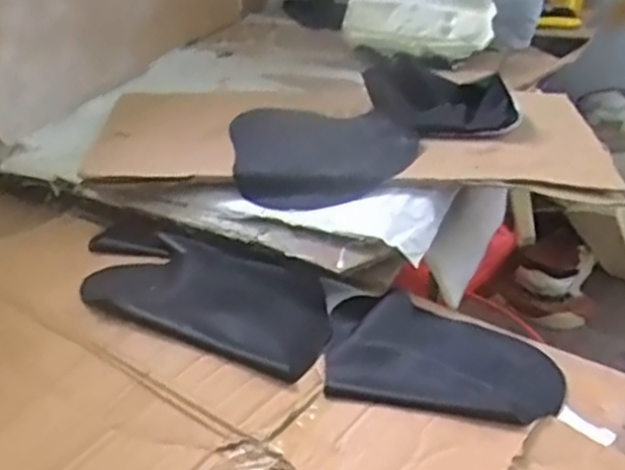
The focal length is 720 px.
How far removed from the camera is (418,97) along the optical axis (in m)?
1.249

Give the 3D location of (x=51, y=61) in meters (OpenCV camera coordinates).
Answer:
(-0.489, -0.325, 1.362)

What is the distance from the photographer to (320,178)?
1199mm

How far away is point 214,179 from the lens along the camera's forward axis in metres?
1.109

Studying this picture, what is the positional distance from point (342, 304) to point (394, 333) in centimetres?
10.9

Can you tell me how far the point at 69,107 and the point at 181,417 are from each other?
2.681ft

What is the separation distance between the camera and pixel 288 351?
0.932 metres

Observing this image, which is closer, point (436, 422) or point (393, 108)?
point (436, 422)

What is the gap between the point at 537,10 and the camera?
1.508m

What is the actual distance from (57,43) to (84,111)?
0.136 meters

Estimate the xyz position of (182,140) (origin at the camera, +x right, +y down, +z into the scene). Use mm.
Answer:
(-219, -160, 1220)

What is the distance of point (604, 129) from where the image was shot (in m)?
2.108

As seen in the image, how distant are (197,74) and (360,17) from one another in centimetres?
38.7

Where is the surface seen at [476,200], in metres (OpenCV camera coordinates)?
(0.264, -0.056, 1.160)

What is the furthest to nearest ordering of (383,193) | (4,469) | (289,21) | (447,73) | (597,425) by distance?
(289,21)
(447,73)
(383,193)
(597,425)
(4,469)

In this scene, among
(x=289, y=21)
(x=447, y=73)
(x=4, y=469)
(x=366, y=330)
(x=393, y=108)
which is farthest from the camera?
(x=289, y=21)

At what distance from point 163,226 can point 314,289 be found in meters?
0.262

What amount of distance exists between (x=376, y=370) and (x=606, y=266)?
137.2 cm

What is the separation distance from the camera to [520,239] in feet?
6.363

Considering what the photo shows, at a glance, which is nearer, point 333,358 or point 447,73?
point 333,358

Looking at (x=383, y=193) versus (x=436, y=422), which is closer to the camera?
(x=436, y=422)

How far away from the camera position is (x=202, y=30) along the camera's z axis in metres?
1.672

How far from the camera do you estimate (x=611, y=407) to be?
87.8cm
